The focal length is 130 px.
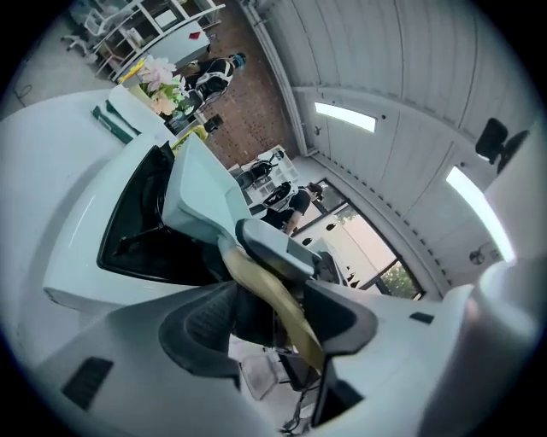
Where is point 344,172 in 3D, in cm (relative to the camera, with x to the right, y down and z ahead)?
(180.9, -119.0, 298.1)

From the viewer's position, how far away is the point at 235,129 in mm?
2690

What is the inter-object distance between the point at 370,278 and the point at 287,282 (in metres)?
2.967

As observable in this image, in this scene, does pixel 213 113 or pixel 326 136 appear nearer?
pixel 213 113

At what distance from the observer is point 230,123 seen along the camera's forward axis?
2539 mm

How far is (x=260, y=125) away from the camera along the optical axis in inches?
112.59

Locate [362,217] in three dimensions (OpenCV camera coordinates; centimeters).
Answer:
(210.4, -4.1, 269.9)

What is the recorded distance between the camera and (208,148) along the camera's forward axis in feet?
8.942

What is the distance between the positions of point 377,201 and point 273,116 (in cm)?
321.6

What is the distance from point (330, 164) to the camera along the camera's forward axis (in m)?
3.281

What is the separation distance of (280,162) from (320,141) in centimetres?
132.4

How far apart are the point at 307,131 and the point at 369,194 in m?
2.570

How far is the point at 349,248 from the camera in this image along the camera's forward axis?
2.534 m

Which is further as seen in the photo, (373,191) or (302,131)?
(302,131)

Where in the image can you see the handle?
[273, 303]

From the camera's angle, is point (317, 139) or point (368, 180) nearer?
point (368, 180)

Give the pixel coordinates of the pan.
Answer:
[201,192]

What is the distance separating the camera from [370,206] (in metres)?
2.457

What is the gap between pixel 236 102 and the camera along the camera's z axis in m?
2.256
